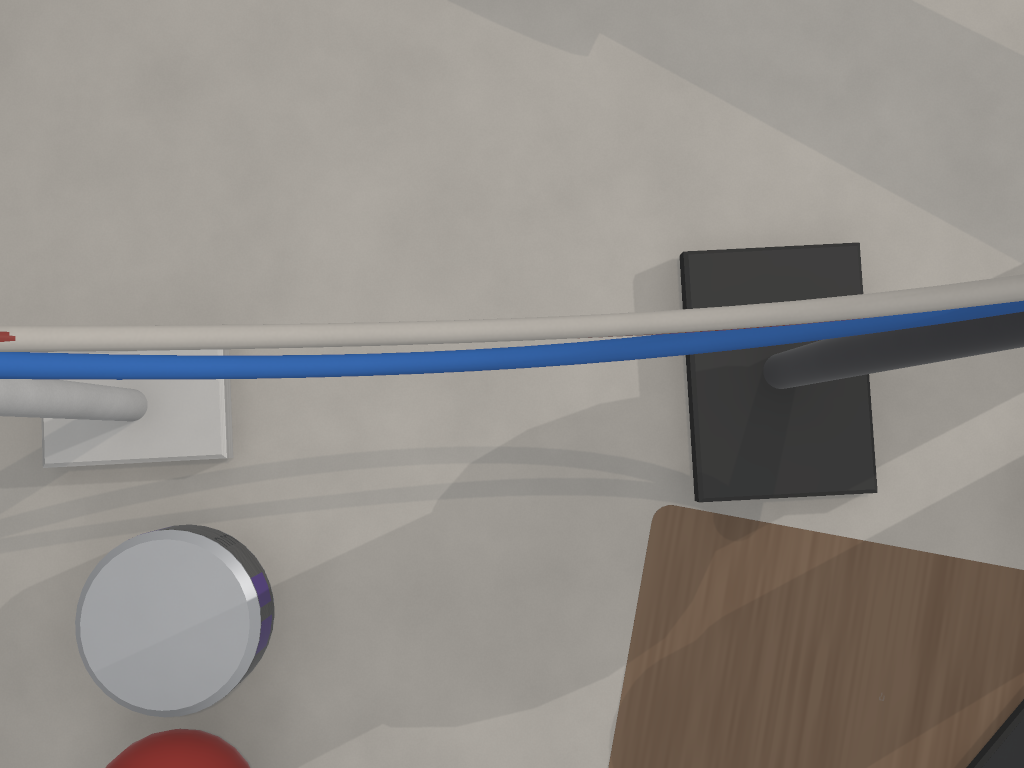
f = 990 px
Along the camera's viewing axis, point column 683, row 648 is 19.0 inches out.
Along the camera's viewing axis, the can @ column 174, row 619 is 17.6 inches out.
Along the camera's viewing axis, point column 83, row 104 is 19.5 inches out.
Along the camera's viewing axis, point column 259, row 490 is 19.1 inches out.
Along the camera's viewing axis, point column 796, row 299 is 18.8 inches out.
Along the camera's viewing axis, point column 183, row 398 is 18.6 inches out.
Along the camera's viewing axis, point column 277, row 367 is 11.5 inches out.
